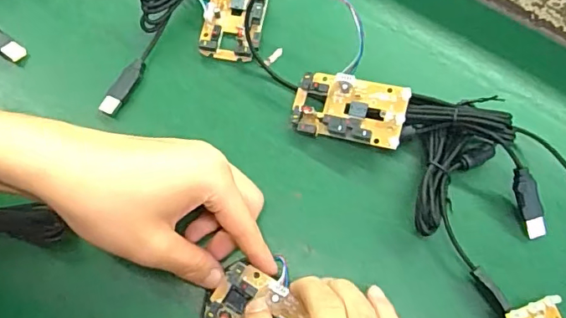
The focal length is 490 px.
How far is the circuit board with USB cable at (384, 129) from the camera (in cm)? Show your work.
Endpoints: (295, 95), (542, 208)
True span ≈ 18.6 cm
Span in pixels = √((542 - 295)² + (208 - 95)²) = 272 px
Distance from the camera = focal length · true span / span in pixels = 490 · 18.6 / 272 = 33.5 cm
